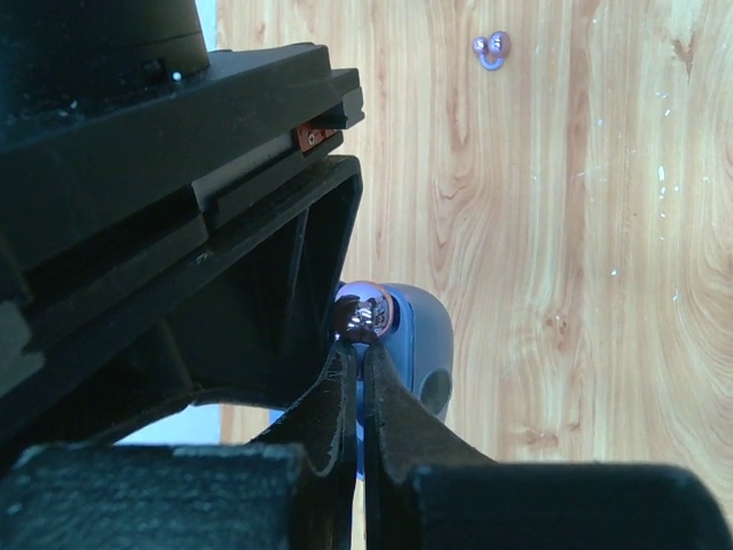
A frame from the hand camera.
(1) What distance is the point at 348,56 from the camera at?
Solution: 0.479 m.
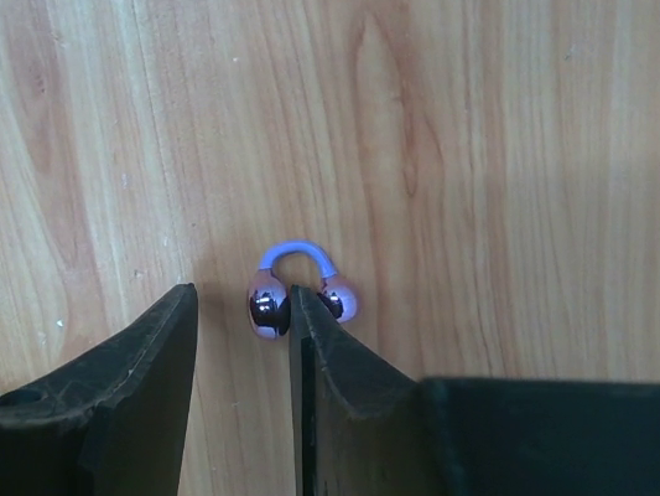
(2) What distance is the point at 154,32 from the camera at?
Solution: 0.135 m.
